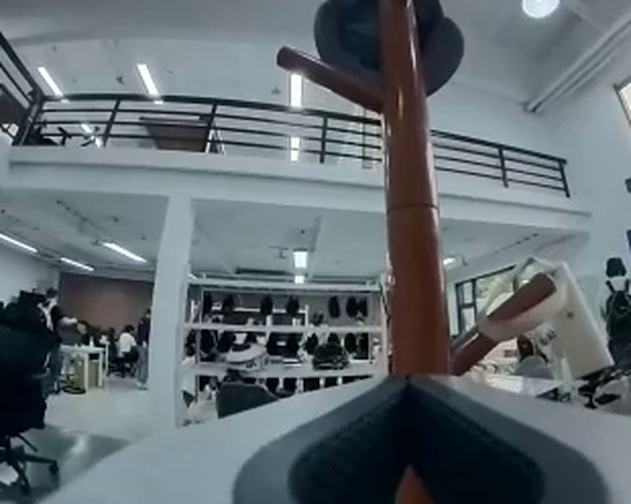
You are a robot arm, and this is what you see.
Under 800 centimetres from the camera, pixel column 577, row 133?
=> Yes.
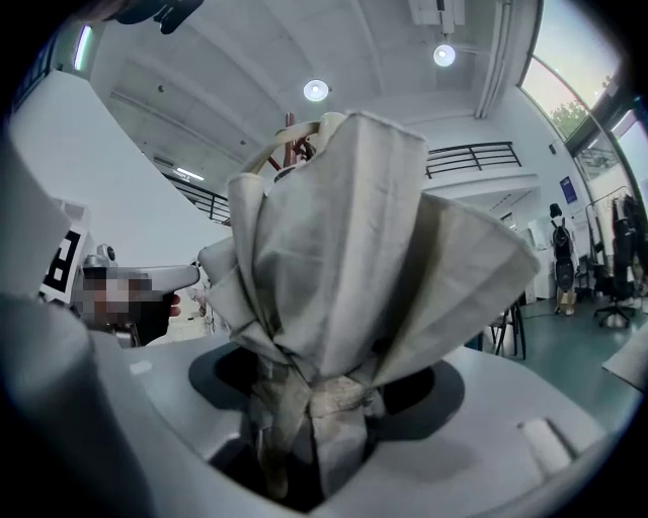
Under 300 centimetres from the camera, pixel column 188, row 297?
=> Yes.
